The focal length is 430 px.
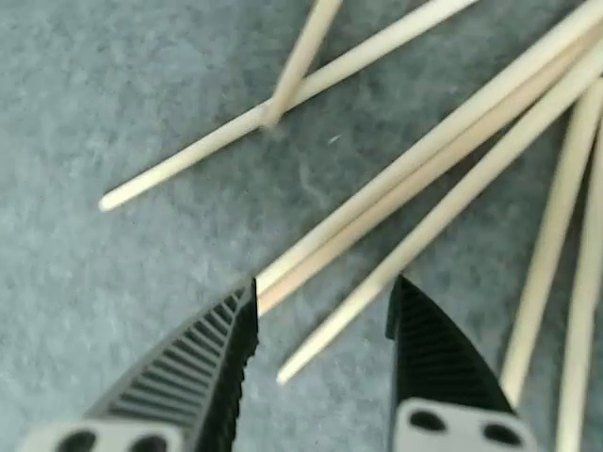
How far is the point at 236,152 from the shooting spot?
0.178 m

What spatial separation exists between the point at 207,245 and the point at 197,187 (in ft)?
0.085

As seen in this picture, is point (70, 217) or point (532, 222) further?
point (70, 217)

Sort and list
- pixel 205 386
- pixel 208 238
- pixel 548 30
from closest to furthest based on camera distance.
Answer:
1. pixel 205 386
2. pixel 548 30
3. pixel 208 238

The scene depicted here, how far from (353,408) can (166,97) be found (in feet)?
0.507

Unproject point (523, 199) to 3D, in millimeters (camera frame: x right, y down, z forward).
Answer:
(77, -8, 144)

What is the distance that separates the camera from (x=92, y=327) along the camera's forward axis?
21.9cm

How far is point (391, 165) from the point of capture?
15.5 centimetres

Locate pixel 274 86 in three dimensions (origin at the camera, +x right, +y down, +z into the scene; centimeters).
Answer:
(-0.8, -5.5, 17.2)

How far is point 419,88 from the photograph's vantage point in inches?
6.07

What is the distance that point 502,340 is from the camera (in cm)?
15.6

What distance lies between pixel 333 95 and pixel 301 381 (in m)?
0.116

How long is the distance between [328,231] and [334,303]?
0.029 meters

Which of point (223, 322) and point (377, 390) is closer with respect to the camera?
point (223, 322)

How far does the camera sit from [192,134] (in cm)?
18.7

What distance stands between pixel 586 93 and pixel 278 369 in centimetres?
14.9

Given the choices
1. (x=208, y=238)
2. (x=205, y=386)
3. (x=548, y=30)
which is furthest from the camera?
(x=208, y=238)

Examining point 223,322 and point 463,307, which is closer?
point 223,322

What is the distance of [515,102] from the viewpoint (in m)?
0.141

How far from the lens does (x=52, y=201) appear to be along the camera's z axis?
0.215 meters

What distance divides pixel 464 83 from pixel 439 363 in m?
0.101

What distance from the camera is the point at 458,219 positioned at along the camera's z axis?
151mm

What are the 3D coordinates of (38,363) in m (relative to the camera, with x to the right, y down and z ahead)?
(-0.140, 0.076, 0.235)
